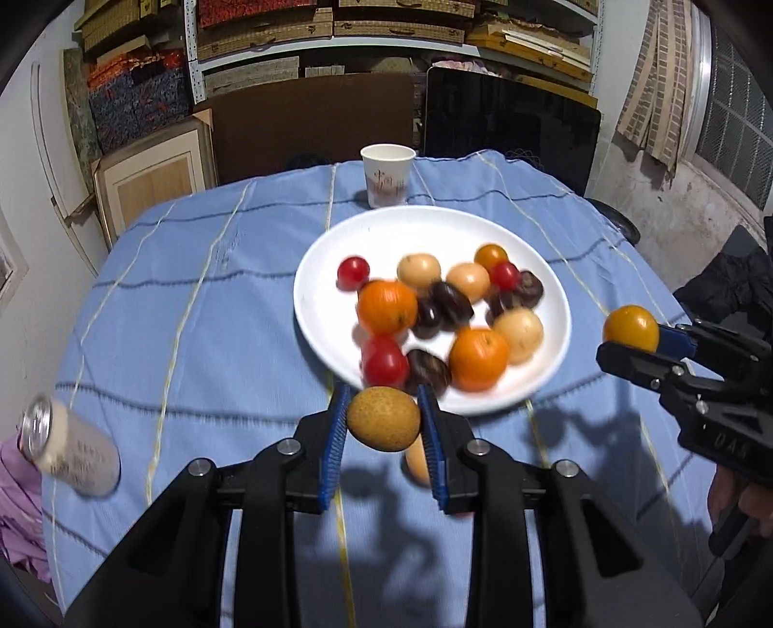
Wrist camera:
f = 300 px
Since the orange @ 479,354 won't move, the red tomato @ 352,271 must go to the right in the image to meet it.
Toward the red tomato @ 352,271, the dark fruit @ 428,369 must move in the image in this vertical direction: up.
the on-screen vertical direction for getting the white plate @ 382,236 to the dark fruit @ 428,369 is down
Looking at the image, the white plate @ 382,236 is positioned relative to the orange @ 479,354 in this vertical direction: up.
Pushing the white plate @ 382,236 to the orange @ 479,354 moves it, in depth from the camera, closer
